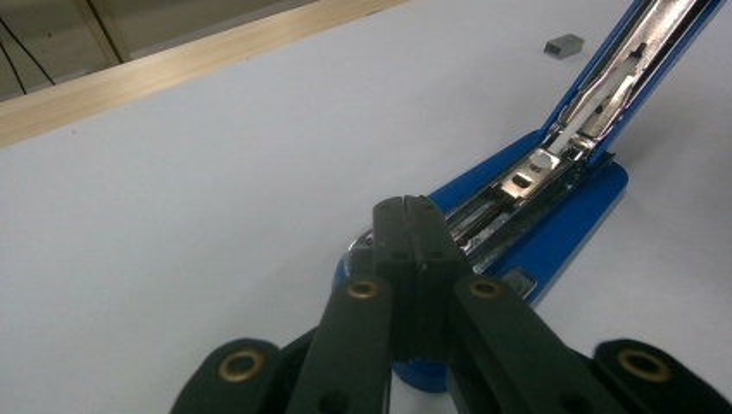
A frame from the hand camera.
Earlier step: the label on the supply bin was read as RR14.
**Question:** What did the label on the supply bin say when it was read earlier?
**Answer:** RR14

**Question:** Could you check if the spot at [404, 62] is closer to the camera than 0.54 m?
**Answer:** yes

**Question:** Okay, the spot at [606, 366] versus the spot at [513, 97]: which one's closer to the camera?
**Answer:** spot at [606, 366]

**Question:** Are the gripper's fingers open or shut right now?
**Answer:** The gripper's fingers are closed together.

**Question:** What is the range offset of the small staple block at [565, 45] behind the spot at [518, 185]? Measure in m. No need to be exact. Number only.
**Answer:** 0.12

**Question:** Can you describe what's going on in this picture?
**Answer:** A dark gripper reaches over a white tabletop, in front of a blue stapler that has been opened up. A small grey strip of staples lies on the table nearby, and a pale wooden edge runs along the far side.

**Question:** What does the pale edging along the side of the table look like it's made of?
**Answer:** Light-coloured wood

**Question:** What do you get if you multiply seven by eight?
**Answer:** Fifty-six

